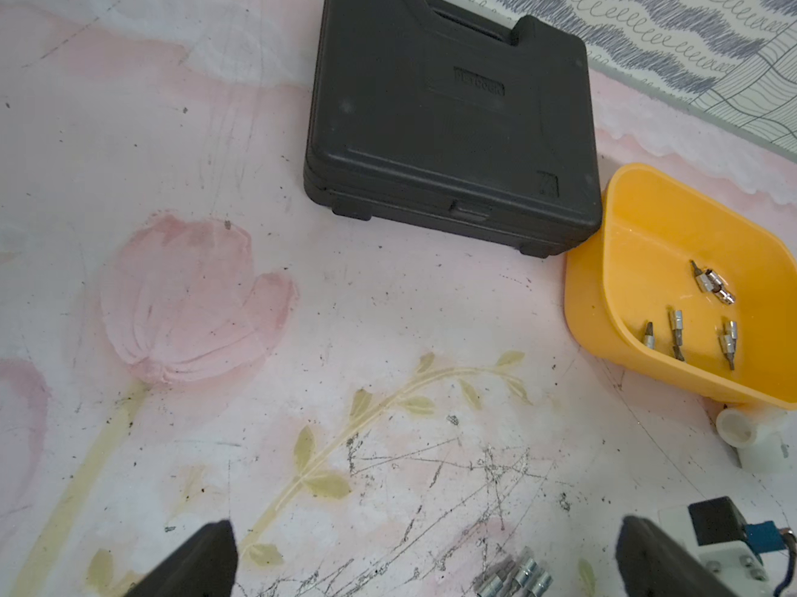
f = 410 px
Question: Tell me whether the box at pixel (677, 330) is left or right of the end effector.
Answer: right

Question: Range to the box at pixel (677, 330)? Measure in cm.
Answer: about 40.1 cm

